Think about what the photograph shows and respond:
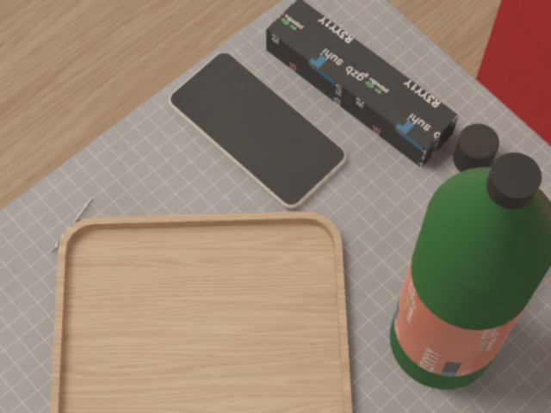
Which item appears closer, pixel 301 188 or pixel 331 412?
pixel 331 412

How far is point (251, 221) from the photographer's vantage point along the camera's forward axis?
98.4 centimetres

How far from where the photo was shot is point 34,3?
203.9 centimetres

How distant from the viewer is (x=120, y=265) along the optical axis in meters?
0.975

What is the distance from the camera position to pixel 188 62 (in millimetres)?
1991

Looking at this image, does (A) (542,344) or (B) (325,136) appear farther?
(B) (325,136)

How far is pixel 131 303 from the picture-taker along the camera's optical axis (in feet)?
3.155

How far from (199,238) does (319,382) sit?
0.162 metres

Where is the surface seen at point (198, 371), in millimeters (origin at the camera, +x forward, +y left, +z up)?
(938, 63, -135)

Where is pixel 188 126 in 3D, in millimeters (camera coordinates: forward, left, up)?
(1034, 79, 72)

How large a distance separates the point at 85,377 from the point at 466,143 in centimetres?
37.7

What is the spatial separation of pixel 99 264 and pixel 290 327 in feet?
0.563

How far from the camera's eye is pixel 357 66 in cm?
101.8

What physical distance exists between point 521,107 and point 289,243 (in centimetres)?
86.4

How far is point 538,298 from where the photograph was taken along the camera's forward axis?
0.969 m

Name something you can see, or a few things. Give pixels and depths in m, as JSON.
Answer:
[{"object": "bottle", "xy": [472, 271], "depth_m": 0.718}]

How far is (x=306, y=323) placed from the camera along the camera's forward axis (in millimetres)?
955
